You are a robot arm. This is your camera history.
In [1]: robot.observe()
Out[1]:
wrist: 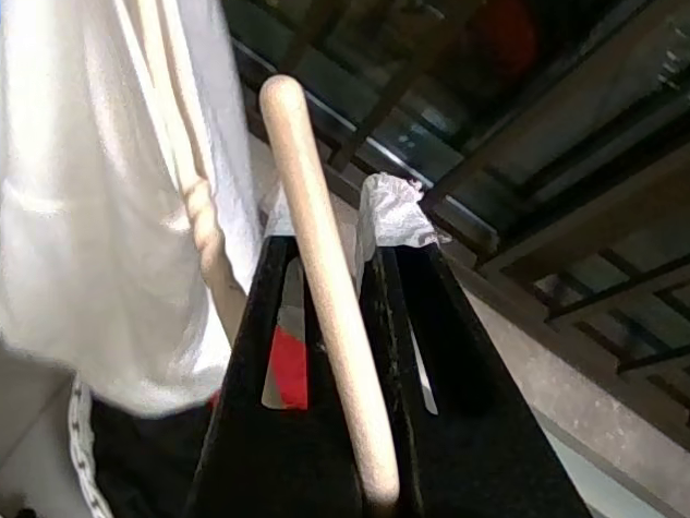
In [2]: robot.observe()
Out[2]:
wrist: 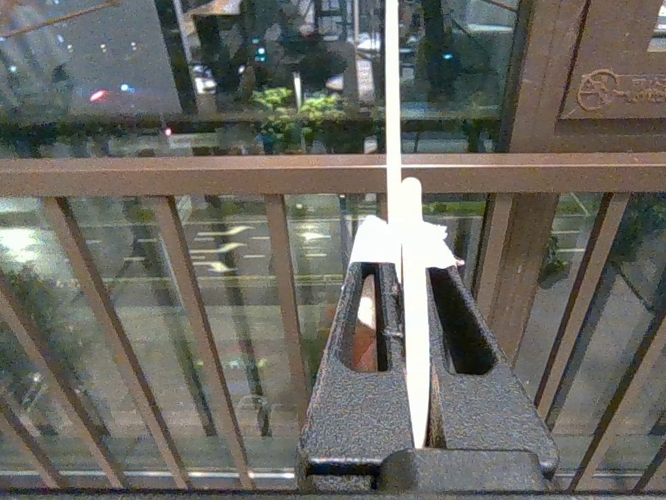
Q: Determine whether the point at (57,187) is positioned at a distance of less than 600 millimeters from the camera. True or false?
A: True
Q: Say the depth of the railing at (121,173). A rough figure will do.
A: ~432 millimeters
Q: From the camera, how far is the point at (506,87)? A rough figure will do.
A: ~422 millimeters
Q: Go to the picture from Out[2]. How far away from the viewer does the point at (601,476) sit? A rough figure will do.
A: ~828 millimeters
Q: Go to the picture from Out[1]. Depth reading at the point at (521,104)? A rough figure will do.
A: ~803 millimeters
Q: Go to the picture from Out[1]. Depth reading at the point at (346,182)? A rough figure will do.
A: ~1025 millimeters
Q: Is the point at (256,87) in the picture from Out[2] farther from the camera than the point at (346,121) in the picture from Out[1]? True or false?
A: False
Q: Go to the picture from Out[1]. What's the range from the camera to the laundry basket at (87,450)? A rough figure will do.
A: ~750 millimeters
